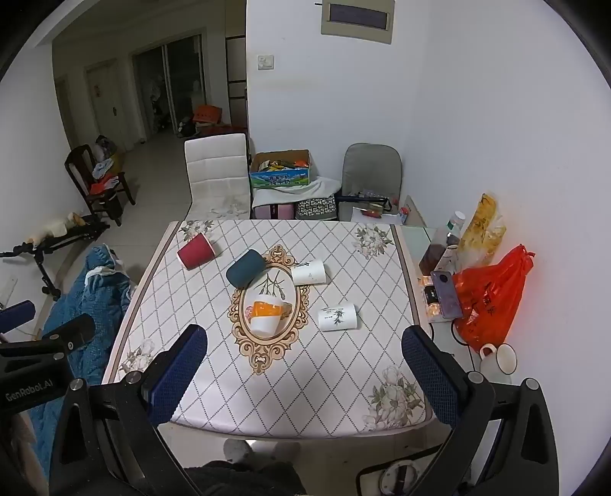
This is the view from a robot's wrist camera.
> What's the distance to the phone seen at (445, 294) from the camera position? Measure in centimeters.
57 cm
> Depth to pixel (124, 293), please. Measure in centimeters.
93 cm
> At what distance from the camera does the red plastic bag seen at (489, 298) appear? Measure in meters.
0.46 m
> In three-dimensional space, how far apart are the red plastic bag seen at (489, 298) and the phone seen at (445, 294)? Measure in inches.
5 in
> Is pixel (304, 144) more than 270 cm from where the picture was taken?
no
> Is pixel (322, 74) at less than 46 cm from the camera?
no
